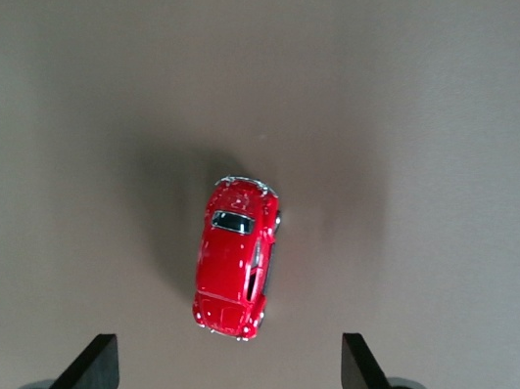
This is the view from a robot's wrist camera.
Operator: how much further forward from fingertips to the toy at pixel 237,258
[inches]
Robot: The axial distance from the jaws to the toy at pixel 237,258 is 2.0 in.
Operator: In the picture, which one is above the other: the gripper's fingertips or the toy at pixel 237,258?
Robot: The toy at pixel 237,258 appears above the gripper's fingertips in the picture.
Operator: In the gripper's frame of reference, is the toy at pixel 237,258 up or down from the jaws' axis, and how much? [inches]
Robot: The up/down offset of the toy at pixel 237,258 from the tool axis, in the gripper frame, is 0.9 in up.
